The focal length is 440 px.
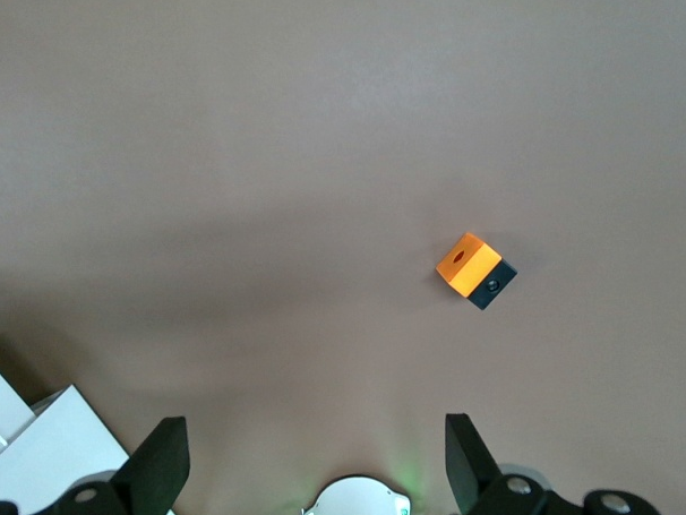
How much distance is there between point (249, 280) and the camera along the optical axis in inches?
25.46

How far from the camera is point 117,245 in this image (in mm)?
626

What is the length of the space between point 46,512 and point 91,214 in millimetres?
590

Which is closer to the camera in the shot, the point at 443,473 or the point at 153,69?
the point at 153,69

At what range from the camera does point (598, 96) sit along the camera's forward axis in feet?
1.940

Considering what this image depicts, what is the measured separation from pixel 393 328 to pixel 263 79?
401 millimetres

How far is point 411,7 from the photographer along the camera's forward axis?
0.555 m

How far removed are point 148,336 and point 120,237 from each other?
0.157 meters

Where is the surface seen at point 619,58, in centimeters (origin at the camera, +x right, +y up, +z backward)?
(36.9, 26.6, -57.9)

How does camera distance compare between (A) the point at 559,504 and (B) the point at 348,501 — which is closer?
(A) the point at 559,504

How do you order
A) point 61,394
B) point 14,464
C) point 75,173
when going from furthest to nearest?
point 61,394 > point 75,173 > point 14,464

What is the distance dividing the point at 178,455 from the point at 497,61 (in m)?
0.599

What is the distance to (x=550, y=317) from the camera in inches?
26.71

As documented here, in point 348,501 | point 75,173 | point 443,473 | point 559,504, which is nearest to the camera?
point 559,504

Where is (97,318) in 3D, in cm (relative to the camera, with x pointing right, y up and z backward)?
(-36.9, -9.2, -65.6)

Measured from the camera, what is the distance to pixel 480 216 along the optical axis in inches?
24.88

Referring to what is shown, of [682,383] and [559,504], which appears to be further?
[682,383]

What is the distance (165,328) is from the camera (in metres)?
0.663

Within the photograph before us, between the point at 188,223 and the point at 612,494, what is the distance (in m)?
0.604

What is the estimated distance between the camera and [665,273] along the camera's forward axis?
0.664 metres

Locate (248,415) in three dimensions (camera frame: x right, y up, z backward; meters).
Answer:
(-0.154, -0.258, -0.709)

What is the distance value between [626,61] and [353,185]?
0.400 m

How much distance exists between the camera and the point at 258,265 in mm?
641
